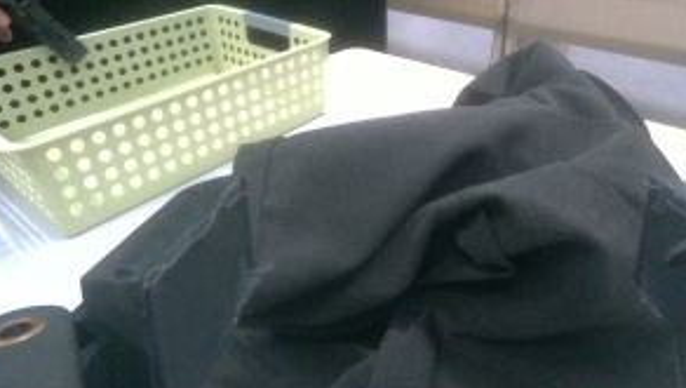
- Give me the depth of pixel x=27, y=302.
- 34.2 centimetres
- Estimate how far pixel x=633, y=351 lies from pixel x=409, y=339 in the physical scene.
- 8.1 centimetres
- What's the distance from my viewpoint to pixel x=633, y=351?
- 17.6 centimetres
- Estimate how far from the lens pixel x=445, y=233 is.
- 19.2 centimetres
- camera to pixel x=409, y=339 distance pls
- 20.0 centimetres
- How far back from the lens is pixel x=327, y=257?
- 20.0 centimetres
- What's the depth of pixel x=400, y=370 in this frame?
- 19.0 centimetres
